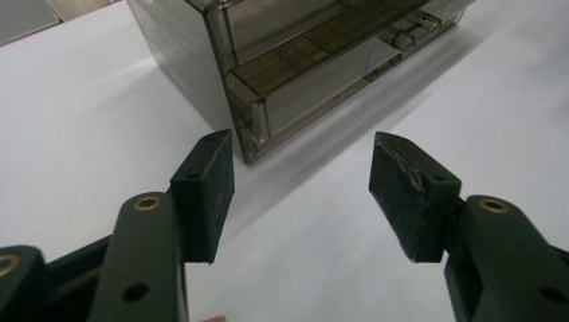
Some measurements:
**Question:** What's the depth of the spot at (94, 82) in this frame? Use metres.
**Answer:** Approximately 0.237 m.

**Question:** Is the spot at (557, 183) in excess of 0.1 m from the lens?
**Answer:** Yes.

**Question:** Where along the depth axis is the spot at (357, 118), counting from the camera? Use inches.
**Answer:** Roughly 8.2 in.

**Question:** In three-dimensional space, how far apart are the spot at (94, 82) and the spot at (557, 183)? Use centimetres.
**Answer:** It's about 33.8 cm.

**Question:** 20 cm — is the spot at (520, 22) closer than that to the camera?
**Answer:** No.

